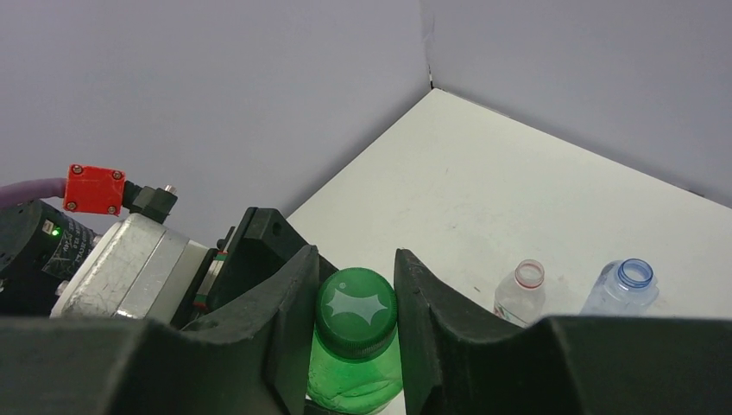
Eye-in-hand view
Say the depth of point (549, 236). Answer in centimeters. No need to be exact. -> 62 cm from the camera.
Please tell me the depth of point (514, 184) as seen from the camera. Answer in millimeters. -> I'd estimate 702 mm.
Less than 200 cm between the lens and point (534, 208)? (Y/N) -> Y
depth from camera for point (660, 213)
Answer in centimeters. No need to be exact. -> It's roughly 60 cm from the lens.
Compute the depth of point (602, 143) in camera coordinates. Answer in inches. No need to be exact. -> Depth: 27 in.
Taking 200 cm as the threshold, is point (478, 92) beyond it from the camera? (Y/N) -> N
